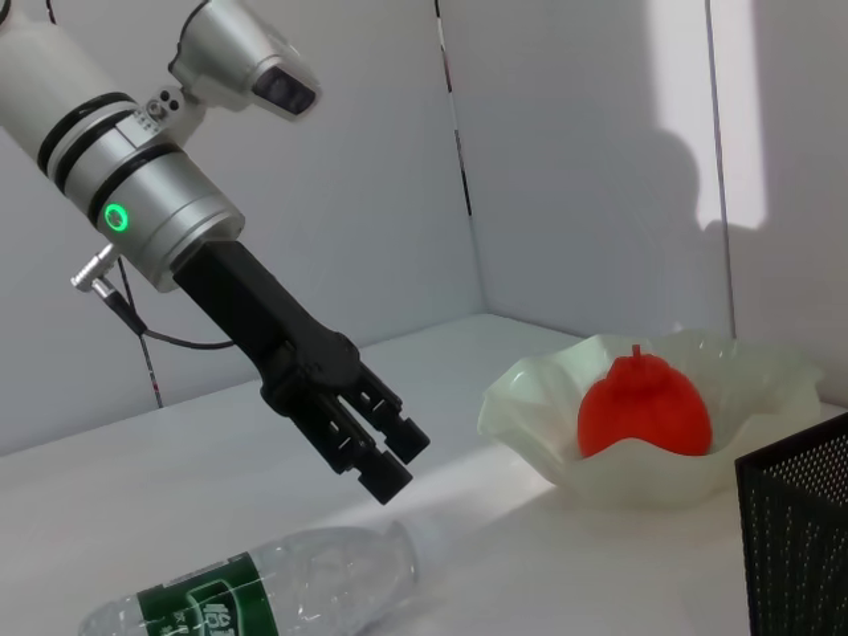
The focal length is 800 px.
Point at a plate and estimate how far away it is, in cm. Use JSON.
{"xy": [529, 412], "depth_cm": 58.0}
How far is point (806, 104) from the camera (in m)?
0.531
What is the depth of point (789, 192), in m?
0.562
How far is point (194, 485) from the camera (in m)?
0.644
